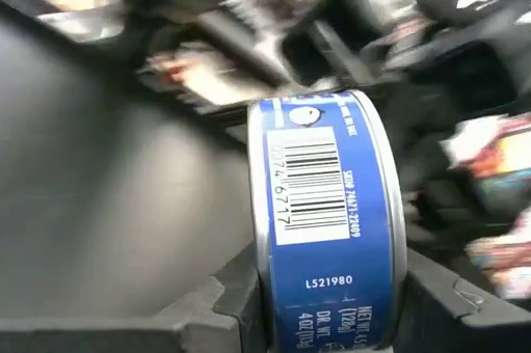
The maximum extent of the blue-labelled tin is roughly 6.9cm.
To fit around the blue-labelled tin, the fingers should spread 3.5cm.
